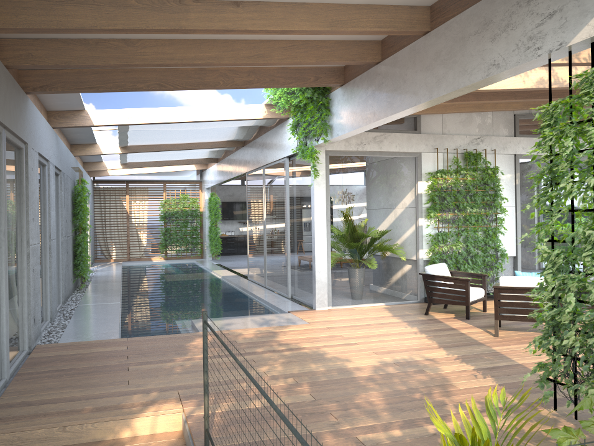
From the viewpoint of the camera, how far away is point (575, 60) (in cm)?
628

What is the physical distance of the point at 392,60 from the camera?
20.9ft

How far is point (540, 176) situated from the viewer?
4.30 meters

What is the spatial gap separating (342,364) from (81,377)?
261cm

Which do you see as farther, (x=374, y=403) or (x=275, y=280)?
(x=275, y=280)

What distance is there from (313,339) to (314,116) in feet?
11.9

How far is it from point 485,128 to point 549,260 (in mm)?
6527

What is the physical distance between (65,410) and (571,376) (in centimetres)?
394

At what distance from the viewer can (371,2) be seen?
5.38m

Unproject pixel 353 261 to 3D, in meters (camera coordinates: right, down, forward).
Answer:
(0.97, 0.66, 9.39)

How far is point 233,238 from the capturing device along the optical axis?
2349 cm

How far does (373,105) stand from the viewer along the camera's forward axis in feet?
22.6

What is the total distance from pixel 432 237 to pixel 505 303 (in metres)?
2.93

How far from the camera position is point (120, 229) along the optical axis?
21140 mm

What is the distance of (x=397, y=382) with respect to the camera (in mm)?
5078

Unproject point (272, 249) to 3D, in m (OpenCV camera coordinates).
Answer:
(-0.52, 0.56, 11.77)

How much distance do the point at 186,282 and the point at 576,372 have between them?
1130cm

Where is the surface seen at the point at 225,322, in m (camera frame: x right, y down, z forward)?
(-1.06, 1.48, 8.21)

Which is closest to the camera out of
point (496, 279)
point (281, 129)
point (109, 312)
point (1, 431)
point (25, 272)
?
point (1, 431)

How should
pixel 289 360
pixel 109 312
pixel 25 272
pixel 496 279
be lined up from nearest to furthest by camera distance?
pixel 289 360, pixel 25 272, pixel 109 312, pixel 496 279

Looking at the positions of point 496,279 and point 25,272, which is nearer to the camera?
point 25,272

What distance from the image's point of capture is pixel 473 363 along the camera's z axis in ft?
18.7
